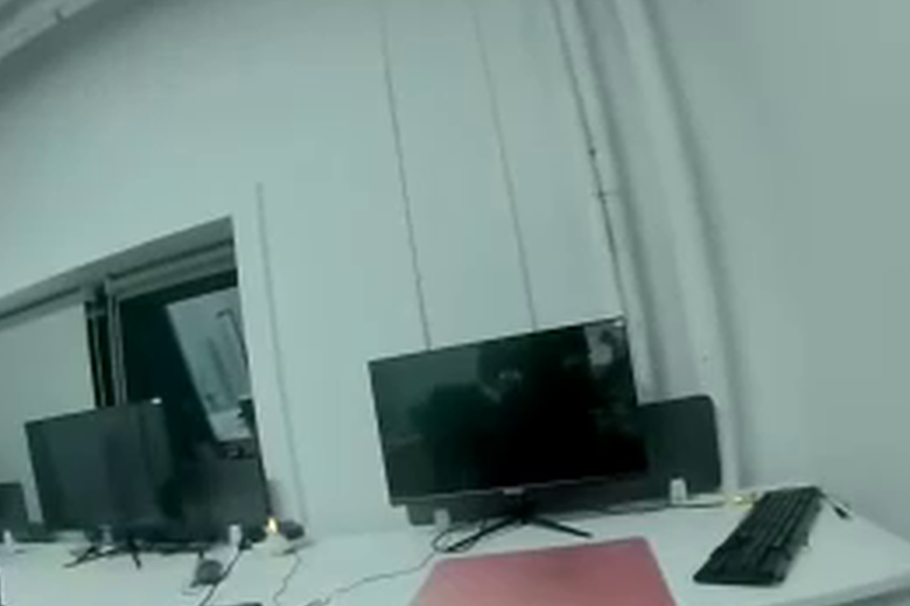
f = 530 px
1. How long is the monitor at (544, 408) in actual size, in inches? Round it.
around 24 in
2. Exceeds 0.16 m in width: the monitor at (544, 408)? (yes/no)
Yes
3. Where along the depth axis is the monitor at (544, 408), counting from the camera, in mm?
I'd say 1209 mm.
